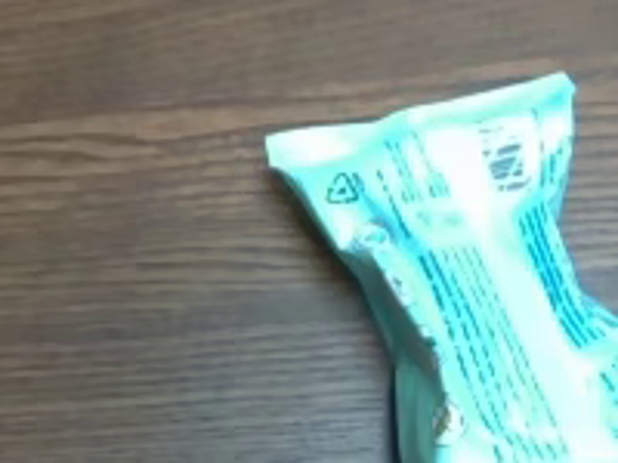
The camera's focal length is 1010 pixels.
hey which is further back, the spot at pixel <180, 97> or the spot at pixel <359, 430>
The spot at pixel <180, 97>
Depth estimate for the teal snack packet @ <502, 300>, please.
10.3 inches
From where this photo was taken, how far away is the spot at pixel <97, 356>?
11.4 inches
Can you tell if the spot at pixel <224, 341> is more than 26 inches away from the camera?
Nope
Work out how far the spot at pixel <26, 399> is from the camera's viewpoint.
11.1 inches
